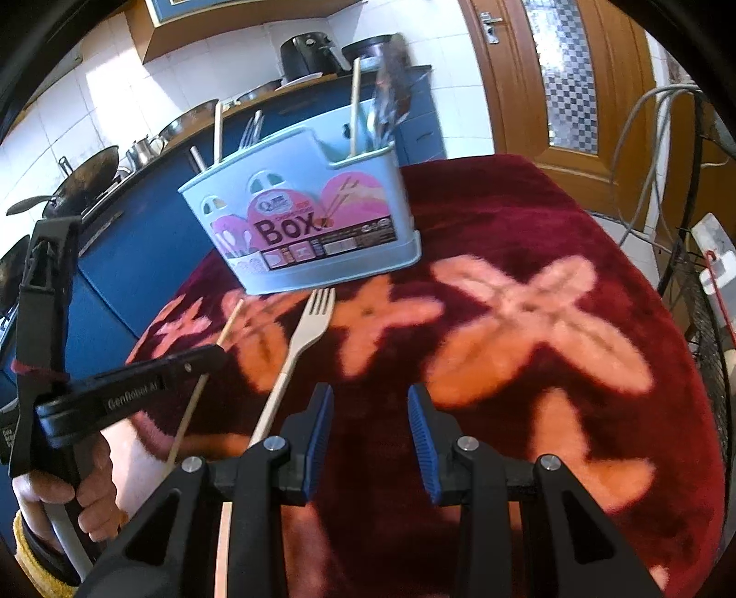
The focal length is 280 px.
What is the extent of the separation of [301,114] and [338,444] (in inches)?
35.61

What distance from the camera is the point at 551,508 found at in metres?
0.048

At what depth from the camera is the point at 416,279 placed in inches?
8.68

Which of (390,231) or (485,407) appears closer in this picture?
(485,407)

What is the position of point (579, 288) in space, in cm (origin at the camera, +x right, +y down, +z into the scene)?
(15.5, -2.3, 16.4)

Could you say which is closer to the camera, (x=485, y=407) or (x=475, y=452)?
(x=475, y=452)

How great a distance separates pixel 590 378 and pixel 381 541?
0.134 metres

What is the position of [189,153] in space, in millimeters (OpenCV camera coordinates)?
(-438, -406, 499)

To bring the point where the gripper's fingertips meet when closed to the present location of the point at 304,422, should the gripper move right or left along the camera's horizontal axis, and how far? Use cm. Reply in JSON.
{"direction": "left", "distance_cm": 2.3}

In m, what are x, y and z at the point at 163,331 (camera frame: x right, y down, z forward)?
(-0.257, 0.015, 0.287)

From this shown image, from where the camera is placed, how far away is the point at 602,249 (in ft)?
0.605

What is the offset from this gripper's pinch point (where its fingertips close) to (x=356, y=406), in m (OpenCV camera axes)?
(-0.008, 0.012, 0.025)

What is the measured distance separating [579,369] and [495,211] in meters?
0.203

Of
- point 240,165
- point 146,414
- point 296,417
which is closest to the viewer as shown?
point 296,417

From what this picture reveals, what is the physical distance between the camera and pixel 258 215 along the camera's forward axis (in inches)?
8.07

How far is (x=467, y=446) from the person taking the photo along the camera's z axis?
7.5 centimetres

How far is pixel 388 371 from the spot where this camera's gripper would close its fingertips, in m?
0.037

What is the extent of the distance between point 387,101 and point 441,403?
0.205 metres

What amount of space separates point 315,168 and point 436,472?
7.68 inches

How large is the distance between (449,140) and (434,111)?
19.4 cm

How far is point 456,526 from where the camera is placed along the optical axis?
0.095 metres

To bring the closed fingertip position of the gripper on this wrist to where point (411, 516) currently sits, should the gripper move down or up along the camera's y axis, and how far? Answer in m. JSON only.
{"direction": "down", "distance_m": 0.052}

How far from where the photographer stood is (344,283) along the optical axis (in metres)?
0.249

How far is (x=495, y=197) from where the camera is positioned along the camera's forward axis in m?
0.287

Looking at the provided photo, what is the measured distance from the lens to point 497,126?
105.7 centimetres

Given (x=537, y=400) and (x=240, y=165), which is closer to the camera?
(x=537, y=400)

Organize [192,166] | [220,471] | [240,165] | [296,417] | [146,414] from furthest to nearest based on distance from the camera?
[192,166], [146,414], [240,165], [296,417], [220,471]
